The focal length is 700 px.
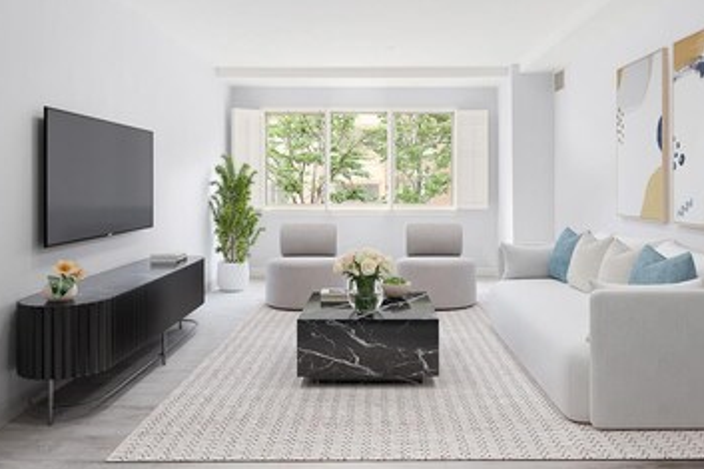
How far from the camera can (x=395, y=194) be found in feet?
29.4

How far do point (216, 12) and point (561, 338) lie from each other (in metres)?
3.52

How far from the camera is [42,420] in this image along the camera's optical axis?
3.70 metres

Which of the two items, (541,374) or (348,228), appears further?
(348,228)

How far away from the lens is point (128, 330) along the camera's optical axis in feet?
13.1

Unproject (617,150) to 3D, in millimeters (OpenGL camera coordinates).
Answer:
(2117, 669, -5415)

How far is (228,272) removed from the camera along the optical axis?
772 centimetres

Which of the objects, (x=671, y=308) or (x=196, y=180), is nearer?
(x=671, y=308)

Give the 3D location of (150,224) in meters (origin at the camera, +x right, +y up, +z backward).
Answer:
(-1.57, 0.09, -5.56)

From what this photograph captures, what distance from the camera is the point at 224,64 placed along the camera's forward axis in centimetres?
761

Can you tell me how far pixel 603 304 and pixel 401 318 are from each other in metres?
1.37

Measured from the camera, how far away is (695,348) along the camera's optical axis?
3227 millimetres

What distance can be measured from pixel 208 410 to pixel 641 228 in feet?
10.7

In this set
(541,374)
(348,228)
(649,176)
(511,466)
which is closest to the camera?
(511,466)

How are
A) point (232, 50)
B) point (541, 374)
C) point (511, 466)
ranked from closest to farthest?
1. point (511, 466)
2. point (541, 374)
3. point (232, 50)

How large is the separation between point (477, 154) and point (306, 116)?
7.41 ft

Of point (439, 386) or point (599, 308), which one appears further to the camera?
point (439, 386)

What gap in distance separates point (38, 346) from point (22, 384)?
1.35ft

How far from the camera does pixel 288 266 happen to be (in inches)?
260

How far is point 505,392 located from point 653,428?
0.89m

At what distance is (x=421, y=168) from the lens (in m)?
8.93

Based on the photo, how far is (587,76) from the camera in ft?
20.4

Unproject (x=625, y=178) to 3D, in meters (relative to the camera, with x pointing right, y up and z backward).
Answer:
(2.09, 0.43, -5.21)
